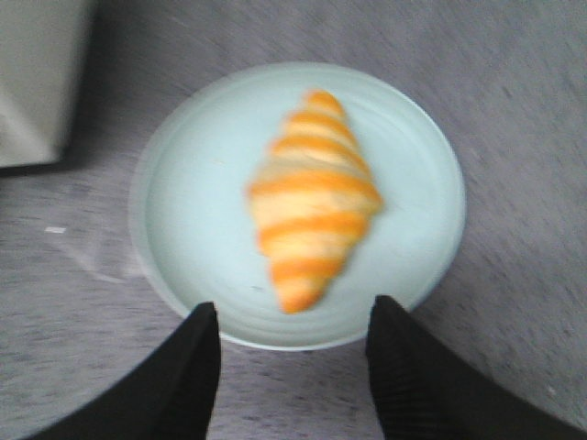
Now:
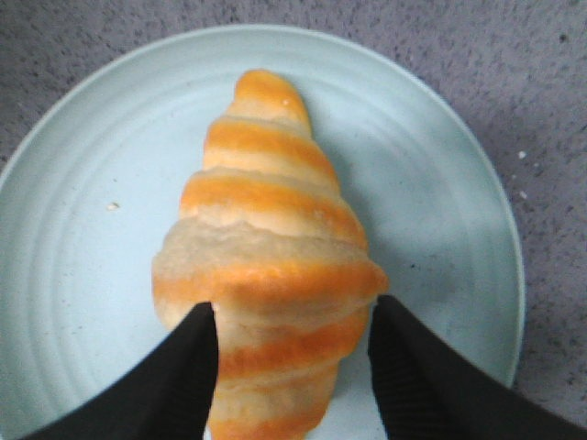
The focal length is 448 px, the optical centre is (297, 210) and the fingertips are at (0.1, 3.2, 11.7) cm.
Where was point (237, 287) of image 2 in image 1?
[302, 183]
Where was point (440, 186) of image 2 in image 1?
[420, 163]
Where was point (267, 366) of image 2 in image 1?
[312, 228]
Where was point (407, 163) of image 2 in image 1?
[402, 151]
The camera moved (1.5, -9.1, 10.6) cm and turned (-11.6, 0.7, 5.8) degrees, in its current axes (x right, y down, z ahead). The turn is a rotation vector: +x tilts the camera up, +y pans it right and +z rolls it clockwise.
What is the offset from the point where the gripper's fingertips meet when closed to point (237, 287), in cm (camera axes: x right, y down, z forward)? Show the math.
Match in image 1: (302, 183)
Lens distortion: small
Without the rotation = (302, 183) rotated by (11.6, -0.7, -5.8) degrees = (289, 90)
Disparity in y = 90 - 287 = -197 px
Pixels from centre = 90 - 210 = -120 px
Depth = (focal length * move down - pixels from centre * move ahead) / disparity = (448 * (-9.1) - (-120) * 10.6) / (-197) = (-4076.8 - (-1272)) / (-197) = -2804.8 / (-197) = 14.2 cm
Right of the camera = (x - centre x) * depth / focal length = (237 - 297) * 14.2 / 448 = -1.9 cm
Down from the camera = (y - centre y) * depth / focal length = (287 - 210) * 14.2 / 448 = 2.4 cm
Offset = (right, down, depth) - fingertips = (-1.9, 2.4, 14.2) - (0.1, 3.2, 11.7) = (-2.0, -0.8, 2.5) cm
Between the fingers? no
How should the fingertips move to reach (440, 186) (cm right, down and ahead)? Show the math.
Match in image 1: (420, 163)
Lens distortion: small
Without the rotation = (420, 163) rotated by (11.6, -0.7, -5.8) degrees = (409, 56)
Disparity in y = 56 - 186 = -130 px
Pixels from centre = 56 - 210 = -154 px
Depth = (focal length * move down - pixels from centre * move ahead) / disparity = (448 * (-9.1) - (-154) * 10.6) / (-130) = (-4076.8 - (-1632.4)) / (-130) = -2444.4 / (-130) = 18.8 cm
Right of the camera = (x - centre x) * depth / focal length = (440 - 297) * 18.8 / 448 = 6.0 cm
Down from the camera = (y - centre y) * depth / focal length = (186 - 210) * 18.8 / 448 = -1.0 cm
Offset = (right, down, depth) - fingertips = (6.0, -1.0, 18.8) - (0.1, 3.2, 11.7) = (5.9, -4.2, 7.1) cm
Between the fingers? no
